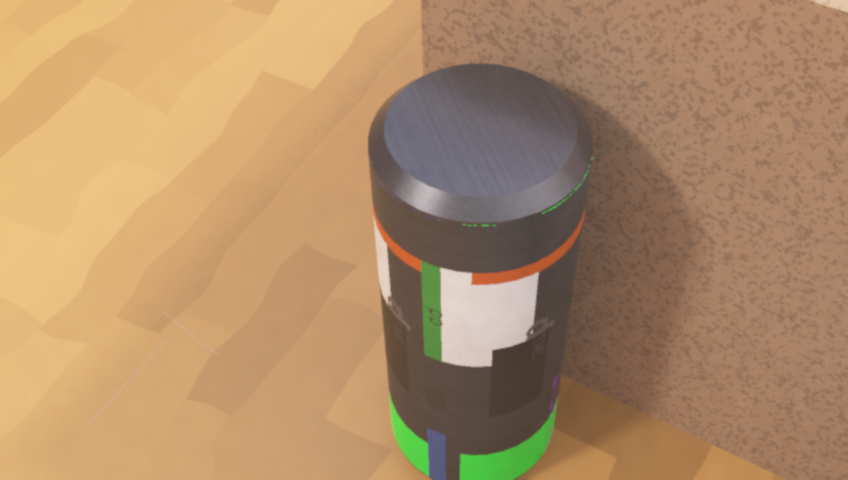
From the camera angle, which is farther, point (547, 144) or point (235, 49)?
point (235, 49)

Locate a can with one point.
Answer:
(477, 262)

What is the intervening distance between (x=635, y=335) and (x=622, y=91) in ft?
0.31

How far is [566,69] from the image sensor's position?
25.8 cm

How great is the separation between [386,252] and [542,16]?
0.07 meters

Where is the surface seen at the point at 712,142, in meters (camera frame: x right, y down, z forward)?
(0.070, -0.023, 0.249)

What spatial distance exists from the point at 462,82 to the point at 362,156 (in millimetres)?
177

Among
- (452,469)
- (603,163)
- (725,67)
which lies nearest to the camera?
(725,67)

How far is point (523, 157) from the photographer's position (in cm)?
23.3

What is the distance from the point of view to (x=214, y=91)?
1.483 ft

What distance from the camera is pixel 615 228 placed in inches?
11.35

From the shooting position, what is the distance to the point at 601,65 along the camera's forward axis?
0.25 metres

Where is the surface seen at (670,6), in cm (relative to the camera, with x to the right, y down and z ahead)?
(5.5, -5.2, 22.9)

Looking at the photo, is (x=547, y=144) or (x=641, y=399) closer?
(x=547, y=144)

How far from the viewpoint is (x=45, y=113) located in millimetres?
445

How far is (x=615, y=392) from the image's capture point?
0.34 meters

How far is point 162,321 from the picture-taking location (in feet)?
1.22

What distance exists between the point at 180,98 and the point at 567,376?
21.3 cm
